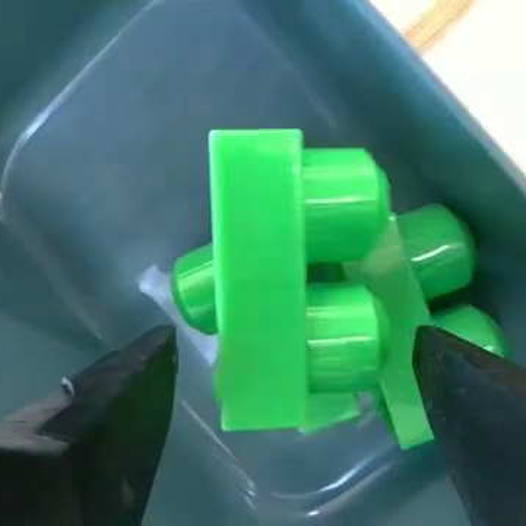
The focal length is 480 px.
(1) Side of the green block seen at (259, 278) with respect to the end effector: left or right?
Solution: Left
